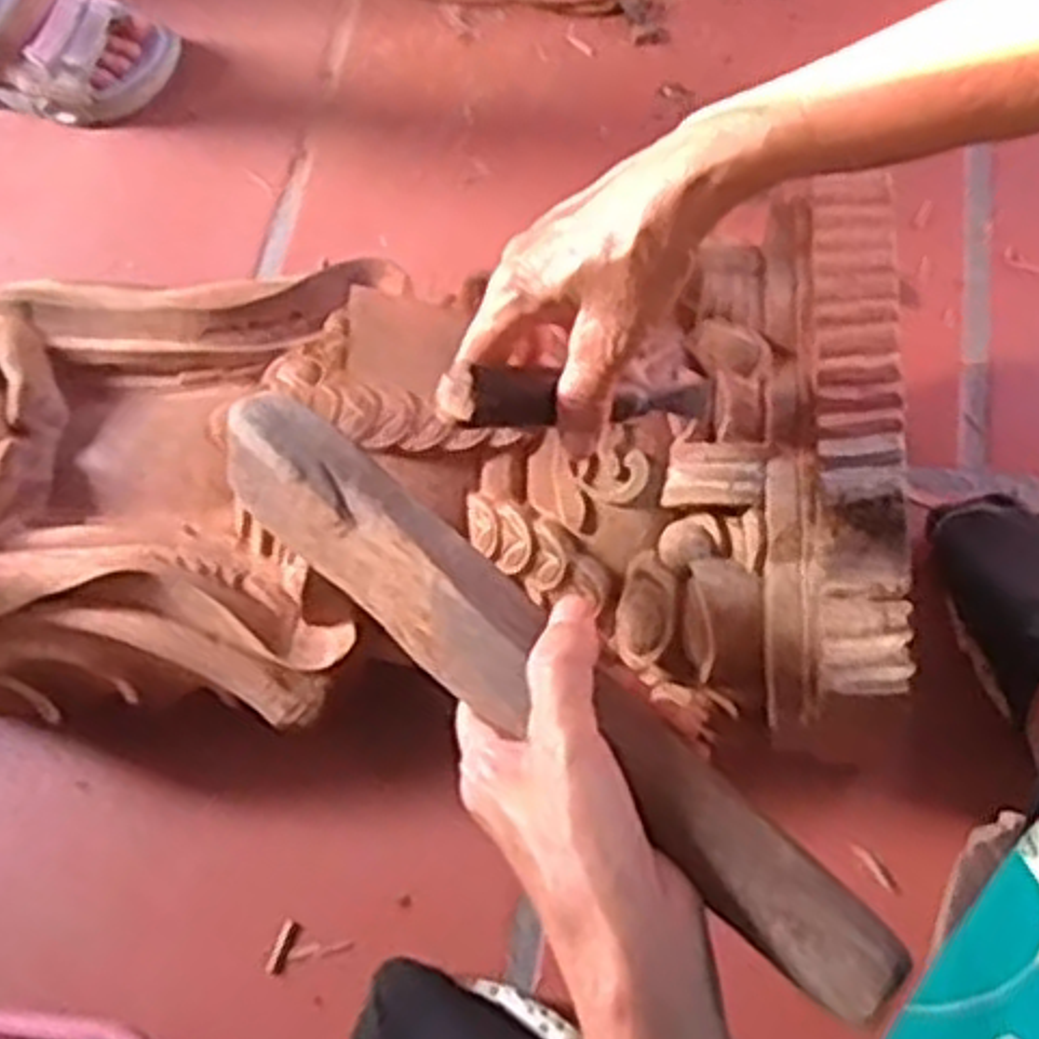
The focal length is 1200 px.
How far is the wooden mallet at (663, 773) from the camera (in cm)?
44.4
